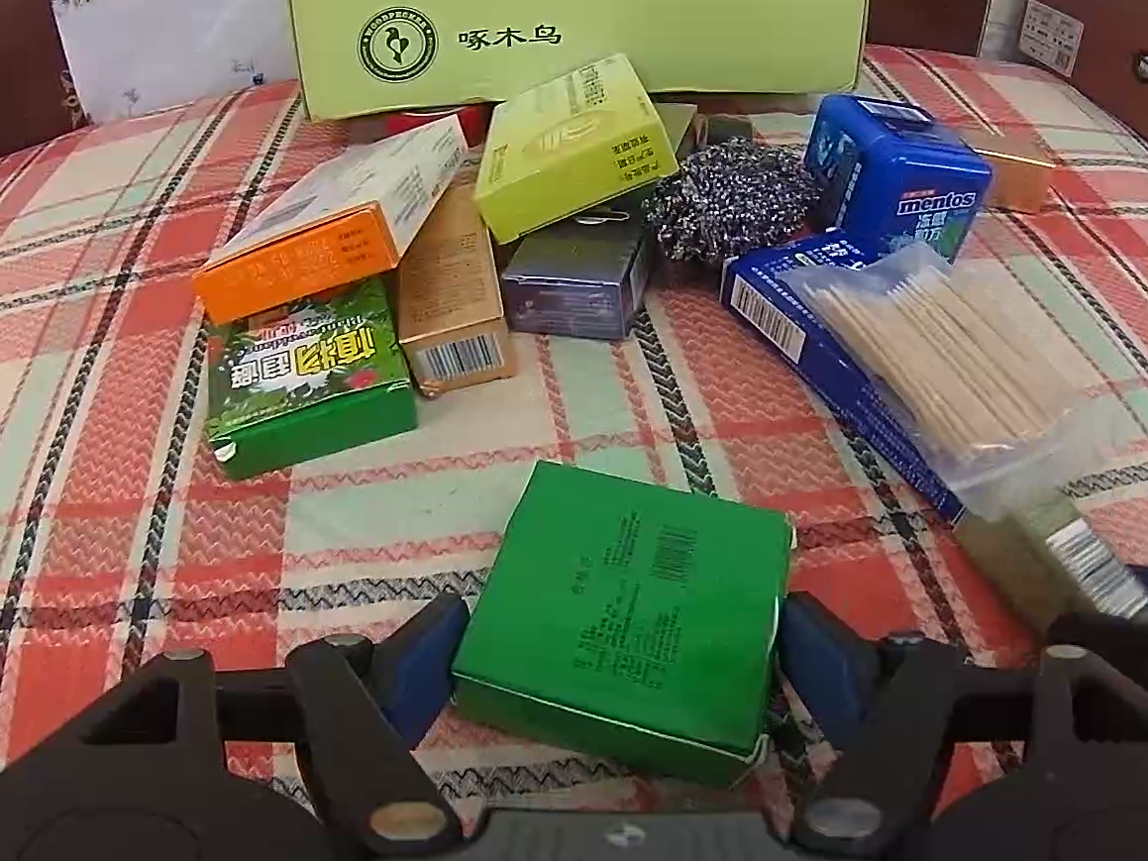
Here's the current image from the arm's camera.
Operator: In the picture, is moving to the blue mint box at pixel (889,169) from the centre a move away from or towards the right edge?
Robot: Towards
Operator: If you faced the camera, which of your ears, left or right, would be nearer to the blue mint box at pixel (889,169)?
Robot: Left
